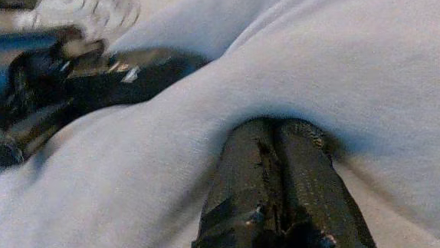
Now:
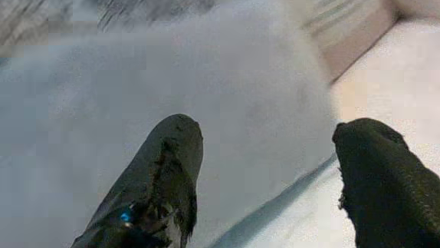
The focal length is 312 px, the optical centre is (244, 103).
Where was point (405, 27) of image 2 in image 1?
out of view
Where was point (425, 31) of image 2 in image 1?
out of view
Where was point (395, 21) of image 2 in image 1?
out of view
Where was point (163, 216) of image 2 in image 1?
on the gripper
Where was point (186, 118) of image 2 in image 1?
on the gripper
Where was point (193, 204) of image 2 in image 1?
on the gripper
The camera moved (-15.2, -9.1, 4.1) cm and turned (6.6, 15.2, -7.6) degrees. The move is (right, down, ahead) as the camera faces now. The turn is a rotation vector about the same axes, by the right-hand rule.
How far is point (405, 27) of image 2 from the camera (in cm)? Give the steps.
In image 1: out of view, so can't triangulate
Depth by eye ~ 89.1 cm
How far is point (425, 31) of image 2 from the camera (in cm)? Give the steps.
In image 1: out of view, so can't triangulate
Depth by eye ~ 84.9 cm
